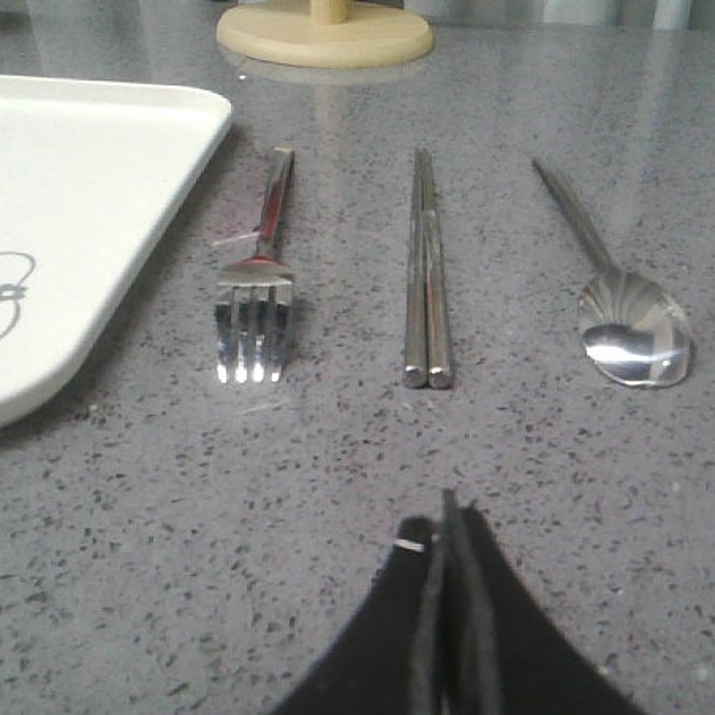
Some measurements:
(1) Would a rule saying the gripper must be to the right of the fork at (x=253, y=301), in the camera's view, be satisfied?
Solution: yes
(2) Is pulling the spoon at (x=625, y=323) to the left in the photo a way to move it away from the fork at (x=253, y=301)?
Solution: no
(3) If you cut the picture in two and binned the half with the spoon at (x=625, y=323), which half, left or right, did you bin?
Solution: right
